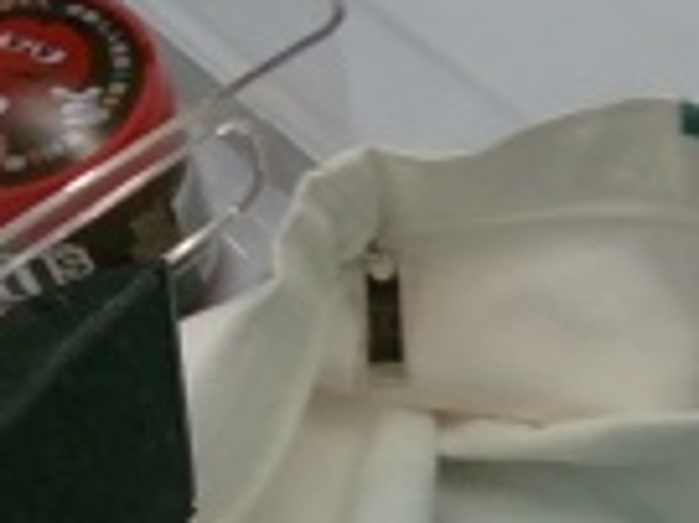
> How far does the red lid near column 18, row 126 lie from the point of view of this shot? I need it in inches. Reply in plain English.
Around 10.0 inches.
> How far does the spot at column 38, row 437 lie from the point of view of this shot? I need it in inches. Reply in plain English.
Around 3.0 inches.
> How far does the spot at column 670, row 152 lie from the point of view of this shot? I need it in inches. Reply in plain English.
Around 8.2 inches.
